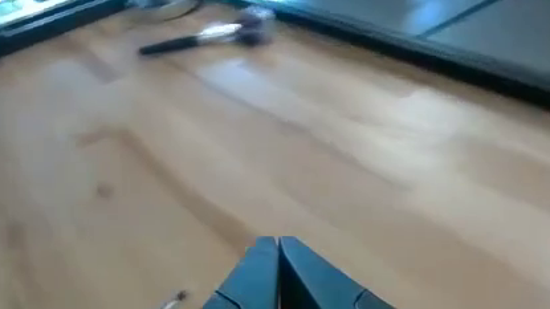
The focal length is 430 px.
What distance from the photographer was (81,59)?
507 mm

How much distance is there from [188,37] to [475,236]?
36.6cm

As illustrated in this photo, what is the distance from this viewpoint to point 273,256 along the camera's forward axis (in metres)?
0.090

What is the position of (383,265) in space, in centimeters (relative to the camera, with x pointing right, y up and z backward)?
(5.7, -5.9, -23.0)

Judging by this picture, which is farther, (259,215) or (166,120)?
(166,120)

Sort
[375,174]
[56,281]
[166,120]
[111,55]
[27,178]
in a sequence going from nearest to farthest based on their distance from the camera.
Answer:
1. [56,281]
2. [375,174]
3. [27,178]
4. [166,120]
5. [111,55]

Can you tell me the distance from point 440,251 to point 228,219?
124 mm

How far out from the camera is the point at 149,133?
359 millimetres

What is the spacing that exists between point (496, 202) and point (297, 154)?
0.422 ft

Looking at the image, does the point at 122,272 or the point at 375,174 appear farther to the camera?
the point at 375,174

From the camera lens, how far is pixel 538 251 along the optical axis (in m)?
0.228

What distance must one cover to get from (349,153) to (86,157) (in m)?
0.207

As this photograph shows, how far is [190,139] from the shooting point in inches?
13.58

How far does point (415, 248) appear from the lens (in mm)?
237

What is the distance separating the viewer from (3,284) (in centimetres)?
24.4

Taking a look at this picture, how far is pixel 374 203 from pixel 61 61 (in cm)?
42.3

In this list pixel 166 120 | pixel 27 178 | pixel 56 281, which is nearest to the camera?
pixel 56 281

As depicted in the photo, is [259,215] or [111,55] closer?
[259,215]

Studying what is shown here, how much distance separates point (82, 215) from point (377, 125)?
8.74 inches

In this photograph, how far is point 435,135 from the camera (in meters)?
0.312

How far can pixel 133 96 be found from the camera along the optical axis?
41.5 cm

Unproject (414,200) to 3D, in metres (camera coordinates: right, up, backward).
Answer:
(0.083, -0.028, -0.265)

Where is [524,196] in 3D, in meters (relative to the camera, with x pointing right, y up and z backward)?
(0.144, -0.025, -0.258)
